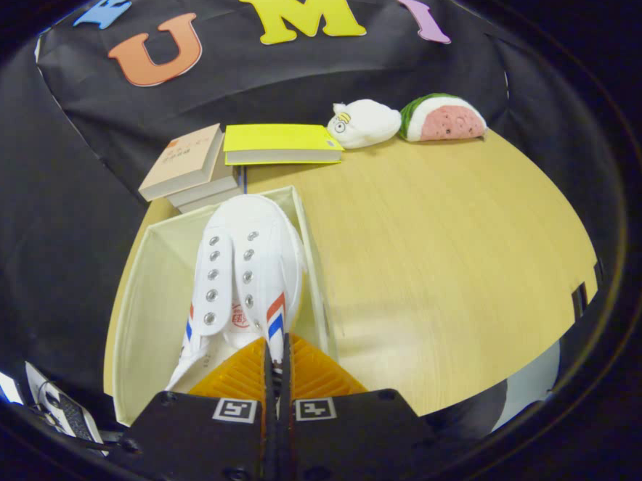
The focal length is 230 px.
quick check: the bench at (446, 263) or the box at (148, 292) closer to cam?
the box

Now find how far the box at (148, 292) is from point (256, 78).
about 731 millimetres

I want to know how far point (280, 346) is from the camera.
about 117 millimetres

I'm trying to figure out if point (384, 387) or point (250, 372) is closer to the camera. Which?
point (250, 372)

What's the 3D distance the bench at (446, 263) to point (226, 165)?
about 440 millimetres

